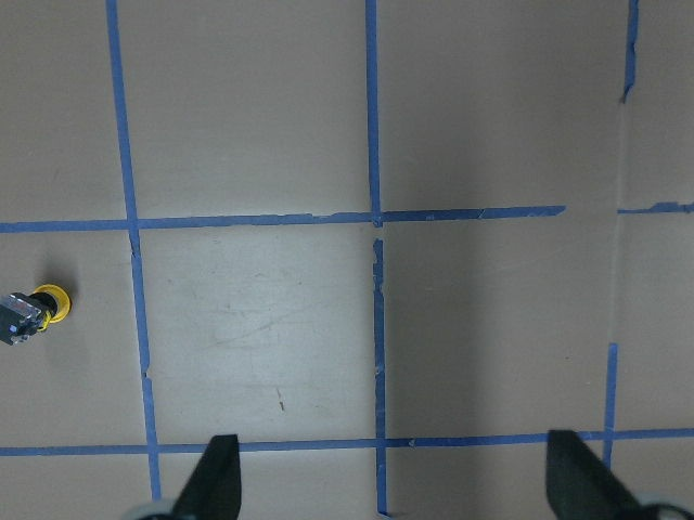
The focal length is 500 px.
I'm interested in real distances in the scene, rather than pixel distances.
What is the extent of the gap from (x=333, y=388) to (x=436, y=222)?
20.1 cm

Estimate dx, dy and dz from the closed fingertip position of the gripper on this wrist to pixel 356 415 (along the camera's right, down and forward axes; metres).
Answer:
(-0.006, 0.104, 0.367)

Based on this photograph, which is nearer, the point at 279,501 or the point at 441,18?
the point at 441,18

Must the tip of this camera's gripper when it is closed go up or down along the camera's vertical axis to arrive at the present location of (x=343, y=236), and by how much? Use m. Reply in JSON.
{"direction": "up", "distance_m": 0.083}

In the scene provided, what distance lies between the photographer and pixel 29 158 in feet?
1.59

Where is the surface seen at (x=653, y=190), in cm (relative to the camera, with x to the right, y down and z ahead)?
(29.7, -7.1, 49.2)

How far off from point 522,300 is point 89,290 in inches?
17.16

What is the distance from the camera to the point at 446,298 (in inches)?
20.00

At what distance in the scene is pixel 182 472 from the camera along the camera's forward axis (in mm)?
537

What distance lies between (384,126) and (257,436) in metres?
0.34

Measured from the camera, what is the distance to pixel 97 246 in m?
0.50

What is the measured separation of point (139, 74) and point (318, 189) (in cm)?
19.9

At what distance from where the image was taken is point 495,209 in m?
0.49

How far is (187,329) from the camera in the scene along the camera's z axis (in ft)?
1.68

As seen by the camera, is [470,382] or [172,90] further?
[470,382]

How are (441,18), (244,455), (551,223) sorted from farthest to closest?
(244,455)
(551,223)
(441,18)

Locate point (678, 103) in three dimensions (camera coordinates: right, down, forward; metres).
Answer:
(0.314, -0.152, 0.479)

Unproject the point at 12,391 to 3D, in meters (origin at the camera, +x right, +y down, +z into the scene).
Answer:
(-0.352, 0.135, 0.522)

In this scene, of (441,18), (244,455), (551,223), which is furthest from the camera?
(244,455)

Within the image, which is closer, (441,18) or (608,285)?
(441,18)

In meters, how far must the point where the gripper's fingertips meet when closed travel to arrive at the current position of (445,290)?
0.36

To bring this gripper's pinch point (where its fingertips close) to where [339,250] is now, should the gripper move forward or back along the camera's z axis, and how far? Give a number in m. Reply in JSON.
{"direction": "forward", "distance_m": 0.339}

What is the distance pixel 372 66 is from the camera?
0.47m

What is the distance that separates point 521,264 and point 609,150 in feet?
0.45

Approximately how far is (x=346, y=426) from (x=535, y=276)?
0.25 metres

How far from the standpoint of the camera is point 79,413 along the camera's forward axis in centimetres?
52.6

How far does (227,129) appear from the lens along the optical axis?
1.578ft
